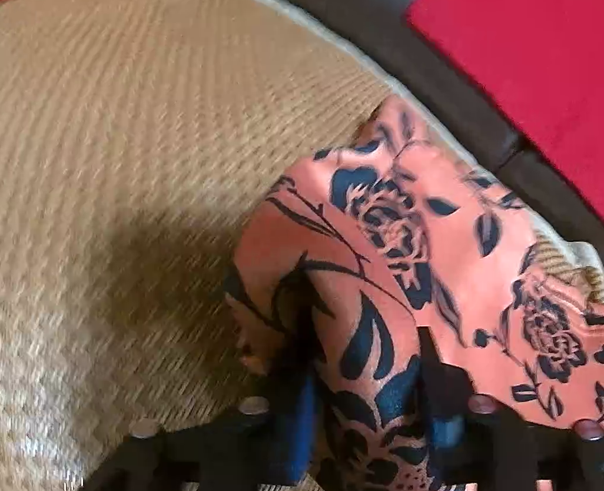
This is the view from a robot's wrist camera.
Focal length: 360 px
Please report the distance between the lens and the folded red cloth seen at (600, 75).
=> About 295 mm.
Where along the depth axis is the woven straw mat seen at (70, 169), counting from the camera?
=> About 136 mm.
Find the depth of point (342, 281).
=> About 87 mm.
